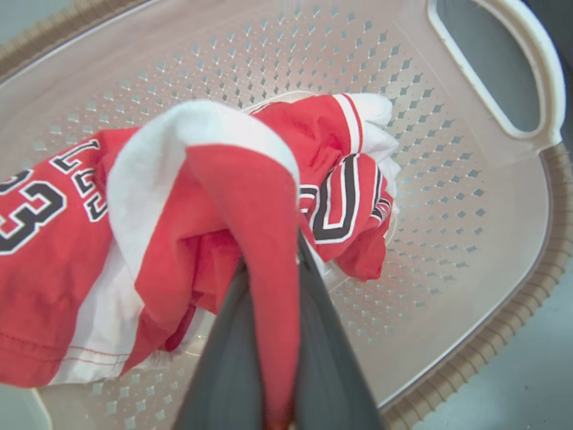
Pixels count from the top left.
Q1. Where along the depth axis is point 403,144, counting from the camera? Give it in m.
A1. Around 0.221 meters.

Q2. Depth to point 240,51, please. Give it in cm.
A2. Around 20.5 centimeters.

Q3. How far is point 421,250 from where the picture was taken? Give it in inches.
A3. Around 8.3 inches.

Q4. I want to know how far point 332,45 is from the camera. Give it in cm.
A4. Around 21.0 centimeters.

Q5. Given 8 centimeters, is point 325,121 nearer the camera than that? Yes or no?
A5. No.

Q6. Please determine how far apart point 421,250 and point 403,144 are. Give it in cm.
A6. Around 8.0 centimeters.

